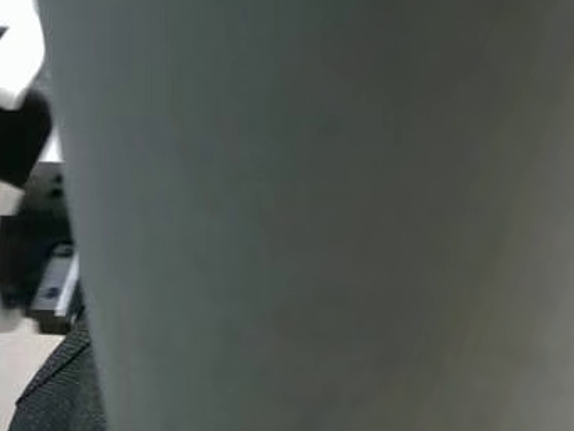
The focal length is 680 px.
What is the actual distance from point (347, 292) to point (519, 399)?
16mm

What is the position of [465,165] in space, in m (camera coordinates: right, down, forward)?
(0.011, -0.003, 0.043)

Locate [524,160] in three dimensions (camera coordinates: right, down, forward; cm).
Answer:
(1.5, -0.3, 4.3)

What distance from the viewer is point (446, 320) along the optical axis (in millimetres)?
48

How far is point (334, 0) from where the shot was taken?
0.130 feet

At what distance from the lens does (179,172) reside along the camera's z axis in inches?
1.86

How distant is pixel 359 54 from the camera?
40 mm

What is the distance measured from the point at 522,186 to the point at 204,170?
0.021 m

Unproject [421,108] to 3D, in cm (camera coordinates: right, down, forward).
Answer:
(0.8, -0.6, 4.1)

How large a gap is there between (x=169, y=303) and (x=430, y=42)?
0.091ft

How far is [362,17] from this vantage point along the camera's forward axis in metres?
0.040

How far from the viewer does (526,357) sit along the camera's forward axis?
0.164 ft

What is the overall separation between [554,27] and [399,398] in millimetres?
28

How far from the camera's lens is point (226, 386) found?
0.178ft

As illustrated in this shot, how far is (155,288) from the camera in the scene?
0.053 meters

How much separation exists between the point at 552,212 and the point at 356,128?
1.4cm

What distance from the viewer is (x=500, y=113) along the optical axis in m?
0.041
